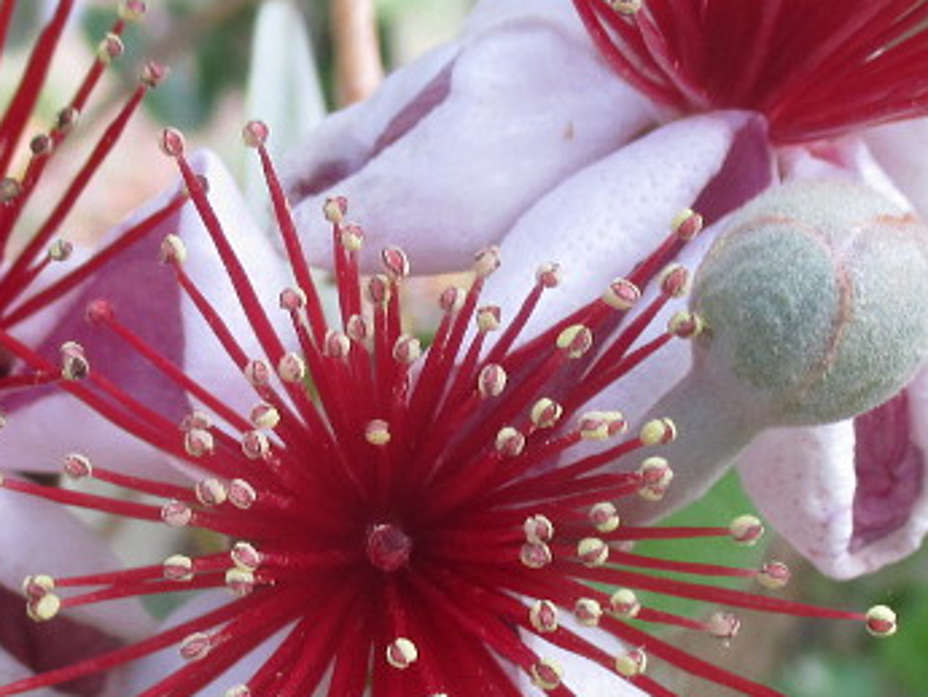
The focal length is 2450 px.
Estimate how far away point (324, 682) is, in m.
0.122
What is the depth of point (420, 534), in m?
0.124
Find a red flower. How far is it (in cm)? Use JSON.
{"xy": [394, 571], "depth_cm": 12.3}
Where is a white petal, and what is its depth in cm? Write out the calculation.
Location: (474, 127)
Opposite edges: (307, 232), (595, 49)
Apparent span = √((595 - 307)² + (232 - 49)²) = 341 px
Physical span ≈ 1.6 cm
Depth = focal length · physical span / apparent span = 2450 · 1.6 / 341 = 11.5 cm
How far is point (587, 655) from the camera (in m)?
0.117
